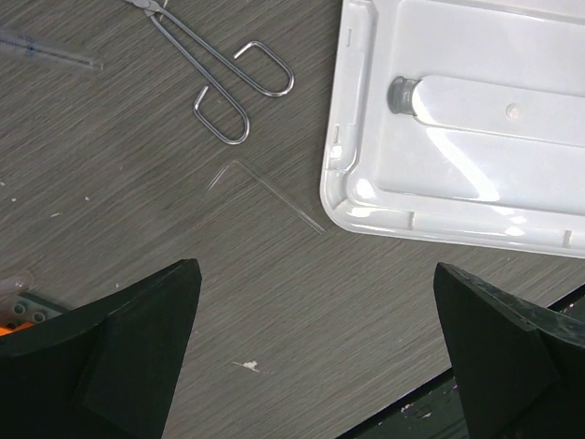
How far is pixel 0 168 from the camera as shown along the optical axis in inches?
12.85

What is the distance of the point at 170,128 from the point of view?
0.320 meters

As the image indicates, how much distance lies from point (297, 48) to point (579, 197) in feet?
0.859

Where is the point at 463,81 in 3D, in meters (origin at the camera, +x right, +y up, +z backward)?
(0.135, 0.108, -0.307)

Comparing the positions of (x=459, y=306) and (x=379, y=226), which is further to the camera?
(x=379, y=226)

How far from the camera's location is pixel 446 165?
31.7cm

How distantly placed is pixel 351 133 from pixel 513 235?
0.521ft

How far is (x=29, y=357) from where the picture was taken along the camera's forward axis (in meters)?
0.066

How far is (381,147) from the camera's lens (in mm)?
315

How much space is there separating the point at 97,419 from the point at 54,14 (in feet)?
1.067

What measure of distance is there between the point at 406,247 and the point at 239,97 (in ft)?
0.590

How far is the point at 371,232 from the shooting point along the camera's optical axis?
0.314m

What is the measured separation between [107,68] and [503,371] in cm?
32.9

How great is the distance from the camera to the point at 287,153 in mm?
321

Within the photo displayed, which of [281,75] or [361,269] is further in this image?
[361,269]

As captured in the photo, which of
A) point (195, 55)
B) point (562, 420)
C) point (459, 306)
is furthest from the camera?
point (195, 55)

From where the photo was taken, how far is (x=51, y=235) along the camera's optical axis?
333mm

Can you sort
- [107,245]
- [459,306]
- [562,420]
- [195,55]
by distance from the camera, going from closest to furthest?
[562,420]
[459,306]
[195,55]
[107,245]

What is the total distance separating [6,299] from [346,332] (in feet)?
0.899

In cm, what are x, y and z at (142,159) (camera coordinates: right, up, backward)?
(-11.6, 4.7, -32.4)

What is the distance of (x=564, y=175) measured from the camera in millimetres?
316

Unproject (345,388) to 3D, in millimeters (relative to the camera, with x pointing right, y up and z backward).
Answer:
(47, -148, -349)
